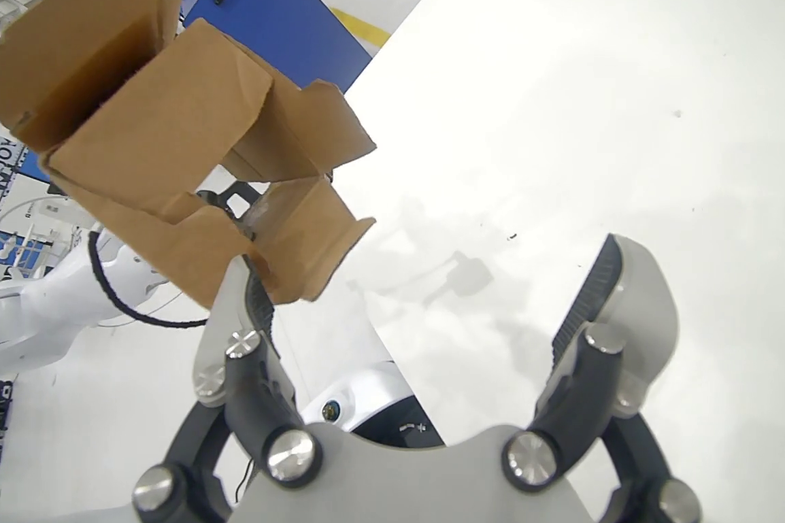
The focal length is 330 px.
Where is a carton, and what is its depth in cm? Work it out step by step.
Position in the image: (166, 150)
Endpoints: (104, 226), (251, 51)
Size in pixels = √((251 - 104)² + (226 - 51)²) = 229 px
Physical size ≈ 8.6 cm
Distance from the camera = focal length · physical size / size in pixels = 330 · 8.6 / 229 = 12.4 cm
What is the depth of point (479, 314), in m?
0.367
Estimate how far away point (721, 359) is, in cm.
25.3
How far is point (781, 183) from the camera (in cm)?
26.7
